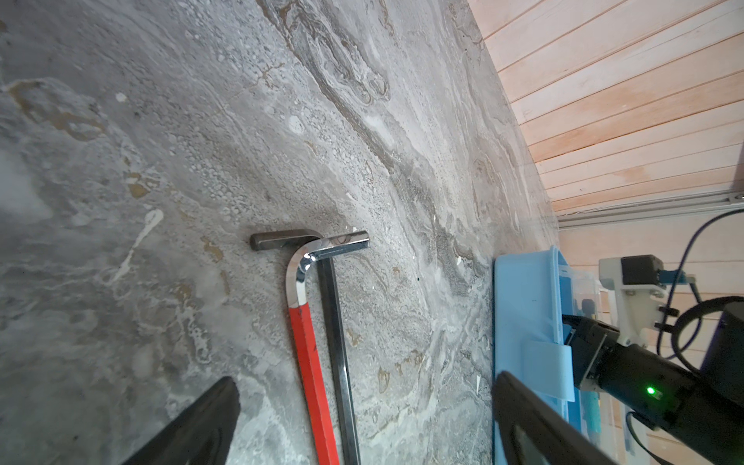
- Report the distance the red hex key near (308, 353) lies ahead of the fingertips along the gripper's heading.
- About 0.035 metres
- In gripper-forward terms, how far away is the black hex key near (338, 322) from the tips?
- About 0.057 metres
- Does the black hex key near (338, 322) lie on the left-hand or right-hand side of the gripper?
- Left
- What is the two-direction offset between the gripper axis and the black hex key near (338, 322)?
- Left: 0.014 metres and down: 0.023 metres
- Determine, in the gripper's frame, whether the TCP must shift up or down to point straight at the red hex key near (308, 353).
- Down
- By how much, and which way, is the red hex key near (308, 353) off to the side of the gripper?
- Left: 0.028 metres
